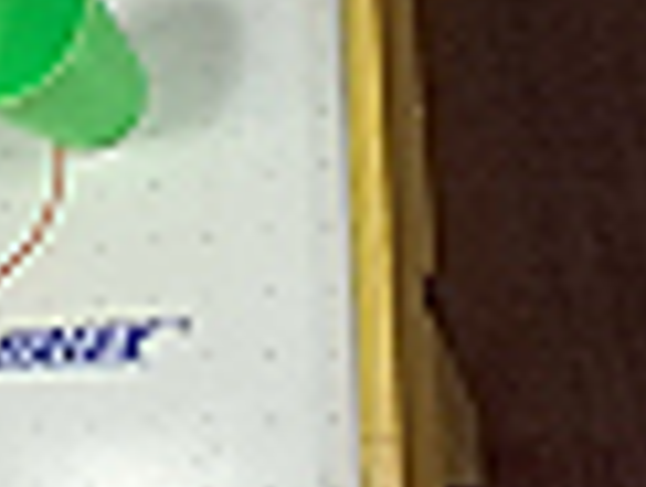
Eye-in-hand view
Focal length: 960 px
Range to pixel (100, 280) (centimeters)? 40.6 centimeters
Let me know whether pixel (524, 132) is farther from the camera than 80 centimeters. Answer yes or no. yes
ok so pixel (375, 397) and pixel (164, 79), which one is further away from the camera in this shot pixel (164, 79)
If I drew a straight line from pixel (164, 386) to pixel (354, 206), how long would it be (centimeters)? 10.5 centimeters
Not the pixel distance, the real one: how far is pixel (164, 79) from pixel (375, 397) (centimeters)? 17.3 centimeters
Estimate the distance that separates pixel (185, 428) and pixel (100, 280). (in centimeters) 7.5 centimeters
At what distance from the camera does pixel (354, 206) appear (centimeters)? 37.9 centimeters
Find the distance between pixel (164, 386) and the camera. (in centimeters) 38.6 centimeters
